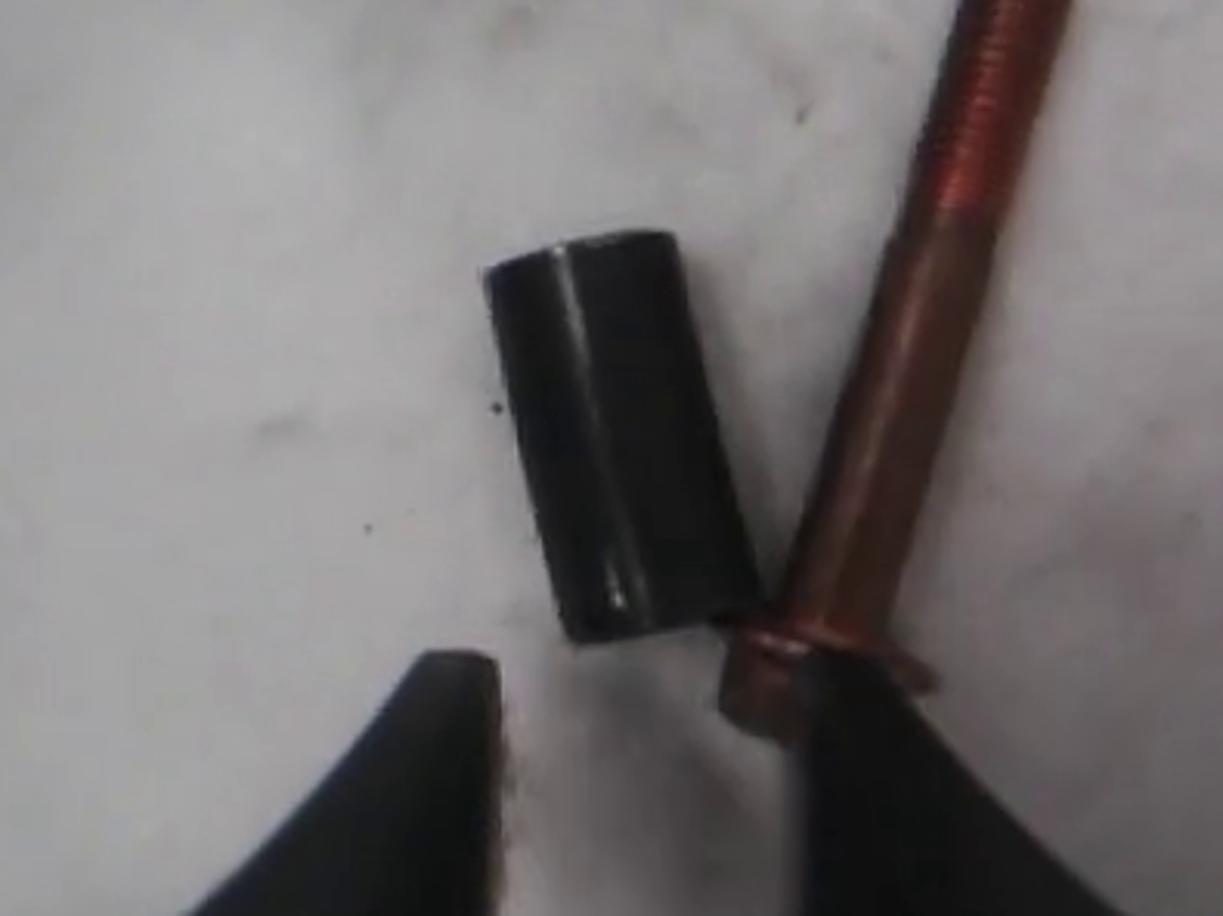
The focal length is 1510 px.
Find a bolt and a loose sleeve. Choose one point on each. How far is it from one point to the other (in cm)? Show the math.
Bolt: pixel (911, 338), depth ≈ 12.8 cm
Loose sleeve: pixel (626, 431), depth ≈ 12.6 cm
Difference across the image ≈ 2.5 cm
Depth difference = 12.8 - 12.6 = 0.2 cm
Distance = √(difference across the image² + depth difference²) = √(2.5² + 0.2²) = 2.5 cm
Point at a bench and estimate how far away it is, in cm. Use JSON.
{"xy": [35, 47], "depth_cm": 15.1}
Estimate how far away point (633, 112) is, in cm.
14.1
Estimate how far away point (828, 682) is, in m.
0.110
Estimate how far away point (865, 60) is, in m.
0.138
